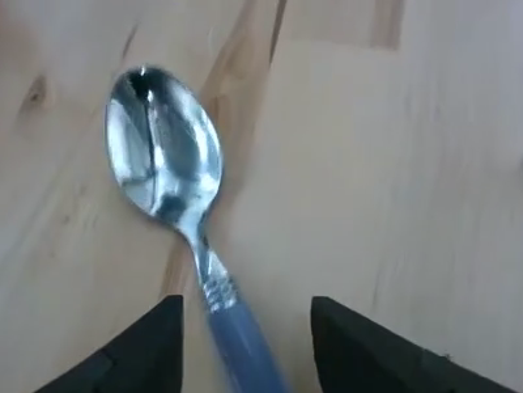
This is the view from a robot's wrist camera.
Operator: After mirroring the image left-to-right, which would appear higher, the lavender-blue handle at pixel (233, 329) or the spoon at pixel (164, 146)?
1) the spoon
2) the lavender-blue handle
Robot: 1
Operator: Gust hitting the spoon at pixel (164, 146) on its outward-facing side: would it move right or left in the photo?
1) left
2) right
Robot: 2
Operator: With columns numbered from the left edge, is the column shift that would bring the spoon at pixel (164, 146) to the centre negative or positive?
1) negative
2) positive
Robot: 2
